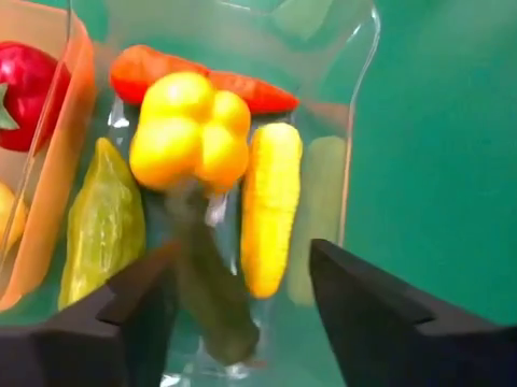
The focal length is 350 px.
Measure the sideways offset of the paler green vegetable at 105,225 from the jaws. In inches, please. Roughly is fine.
Looks like 3 in to the left.
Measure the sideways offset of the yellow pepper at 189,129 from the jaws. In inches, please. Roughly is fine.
Looks like 1 in to the left.
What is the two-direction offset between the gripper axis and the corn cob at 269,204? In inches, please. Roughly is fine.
It's 1 in to the right and 1 in down in the gripper's frame.
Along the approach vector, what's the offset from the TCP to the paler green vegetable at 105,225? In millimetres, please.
Looks like 88 mm.
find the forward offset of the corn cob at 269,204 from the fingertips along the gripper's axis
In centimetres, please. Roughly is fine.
Looks like 12 cm.
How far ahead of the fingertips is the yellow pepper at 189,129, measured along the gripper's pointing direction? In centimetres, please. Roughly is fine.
Looks like 9 cm.
